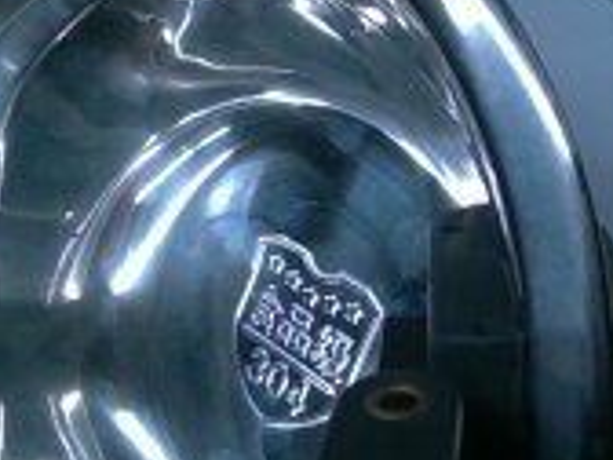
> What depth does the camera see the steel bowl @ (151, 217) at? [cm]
15.8 centimeters.
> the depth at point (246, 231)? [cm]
Depth: 14.4 centimeters.
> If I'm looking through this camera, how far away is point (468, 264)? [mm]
86 millimeters.
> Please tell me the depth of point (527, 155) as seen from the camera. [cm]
7.1 centimeters or so.
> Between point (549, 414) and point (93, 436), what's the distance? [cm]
About 11.2 centimeters apart.
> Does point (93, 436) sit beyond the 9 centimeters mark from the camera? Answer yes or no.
yes
